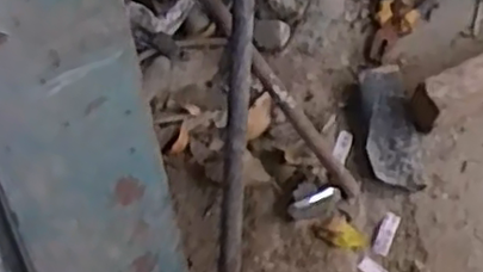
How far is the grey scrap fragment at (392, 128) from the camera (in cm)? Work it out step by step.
Edges: (385, 65), (399, 188)
Real span ≈ 13.5 cm
Span in the image = √((399 - 385)² + (188 - 65)²) = 124 px
Focal length ≈ 790 px
Depth = focal length × real span / span in the image = 790 × 13.5 / 124 = 86.0 cm
